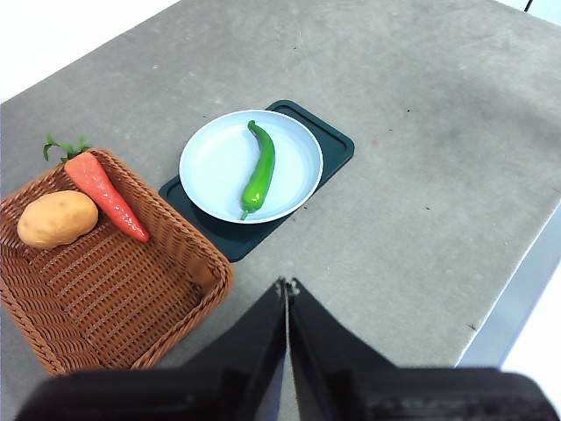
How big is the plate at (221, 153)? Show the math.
Real size ~ 20.0 cm
Opposite edges: (180, 166), (322, 166)
Apparent size = 322 - 180 = 142 px
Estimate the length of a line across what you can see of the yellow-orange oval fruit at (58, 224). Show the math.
Real size ~ 6.1 cm
Opposite edges: (50, 194), (63, 243)
Apparent size = sqrt((63 - 50)**2 + (243 - 194)**2) = 51 px
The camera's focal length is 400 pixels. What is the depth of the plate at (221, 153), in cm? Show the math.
Depth = focal length * real size / apparent size = 400 * 20.0 / 142 = 56.3 cm
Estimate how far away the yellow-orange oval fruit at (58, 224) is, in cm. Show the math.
Depth = focal length * real size / apparent size = 400 * 6.1 / 51 = 47.8 cm
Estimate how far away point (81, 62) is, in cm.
72.5
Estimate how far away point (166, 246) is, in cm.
49.2
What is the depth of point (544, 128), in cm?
62.0
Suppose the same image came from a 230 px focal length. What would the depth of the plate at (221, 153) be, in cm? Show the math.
Depth = focal length * real size / apparent size = 230 * 20.0 / 142 = 32.4 cm
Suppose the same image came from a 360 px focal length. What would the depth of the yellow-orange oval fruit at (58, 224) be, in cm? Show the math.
Depth = focal length * real size / apparent size = 360 * 6.1 / 51 = 43.1 cm
